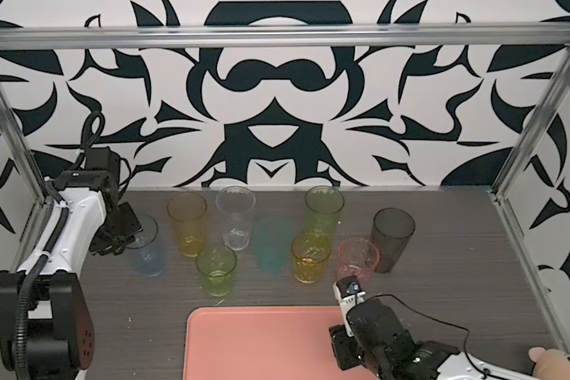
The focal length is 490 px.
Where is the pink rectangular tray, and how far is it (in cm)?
(275, 379), 91.3 cm
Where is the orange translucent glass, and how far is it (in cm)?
(188, 208), 101.6 cm
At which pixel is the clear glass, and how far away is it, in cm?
(235, 203), 103.8 cm
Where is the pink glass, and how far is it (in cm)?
(359, 257), 105.0 cm
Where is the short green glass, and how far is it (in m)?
(216, 266), 1.067 m
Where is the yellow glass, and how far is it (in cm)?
(311, 253), 107.8 cm
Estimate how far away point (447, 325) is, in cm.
75.0
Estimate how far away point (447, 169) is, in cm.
124.2
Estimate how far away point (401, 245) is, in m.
1.007
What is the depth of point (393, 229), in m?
0.987
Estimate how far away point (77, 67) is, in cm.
102.4
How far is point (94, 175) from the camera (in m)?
0.725
